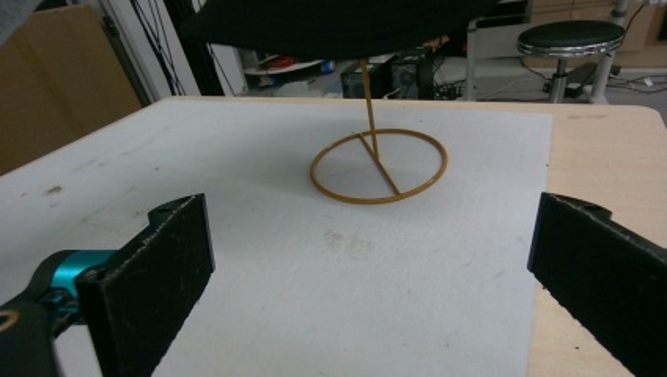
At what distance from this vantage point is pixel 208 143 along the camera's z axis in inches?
21.40

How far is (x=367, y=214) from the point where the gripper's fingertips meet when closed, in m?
0.21

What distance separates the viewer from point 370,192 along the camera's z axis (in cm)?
35.0

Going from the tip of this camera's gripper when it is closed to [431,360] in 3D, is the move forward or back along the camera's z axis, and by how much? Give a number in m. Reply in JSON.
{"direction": "forward", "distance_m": 0.089}

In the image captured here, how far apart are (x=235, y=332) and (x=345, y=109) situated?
398 millimetres

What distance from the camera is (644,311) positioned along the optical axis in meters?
0.06

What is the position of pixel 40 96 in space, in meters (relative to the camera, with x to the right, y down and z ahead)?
(-1.435, -0.457, 1.664)

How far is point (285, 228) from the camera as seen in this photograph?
1.076ft

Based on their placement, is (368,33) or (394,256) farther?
(394,256)

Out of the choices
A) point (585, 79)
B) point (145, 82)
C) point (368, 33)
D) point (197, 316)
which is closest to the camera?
point (368, 33)

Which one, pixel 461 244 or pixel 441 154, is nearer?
pixel 461 244

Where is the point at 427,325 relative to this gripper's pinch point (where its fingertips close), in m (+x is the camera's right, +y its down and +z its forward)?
(0.052, 0.080, 0.107)

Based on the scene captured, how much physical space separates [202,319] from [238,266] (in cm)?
5.4

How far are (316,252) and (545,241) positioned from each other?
0.721 feet

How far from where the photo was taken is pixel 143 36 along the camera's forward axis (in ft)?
6.16

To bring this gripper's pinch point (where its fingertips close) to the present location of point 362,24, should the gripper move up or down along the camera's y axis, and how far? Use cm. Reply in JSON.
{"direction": "up", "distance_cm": 12.4}

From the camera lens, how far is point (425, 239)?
28.2 centimetres

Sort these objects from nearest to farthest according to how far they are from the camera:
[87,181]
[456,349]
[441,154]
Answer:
[456,349] < [441,154] < [87,181]

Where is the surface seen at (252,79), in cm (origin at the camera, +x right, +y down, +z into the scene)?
(-71.7, -99.3, 306.9)

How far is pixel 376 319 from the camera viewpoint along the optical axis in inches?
9.07

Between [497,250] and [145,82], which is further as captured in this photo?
[145,82]

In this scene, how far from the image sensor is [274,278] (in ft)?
0.91

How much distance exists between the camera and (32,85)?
163.5cm

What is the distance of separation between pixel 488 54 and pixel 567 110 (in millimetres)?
1490

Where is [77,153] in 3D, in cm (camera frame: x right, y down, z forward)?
(-46.7, -6.7, 62.2)

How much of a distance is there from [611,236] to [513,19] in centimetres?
228.0

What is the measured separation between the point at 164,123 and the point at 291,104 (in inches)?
10.44
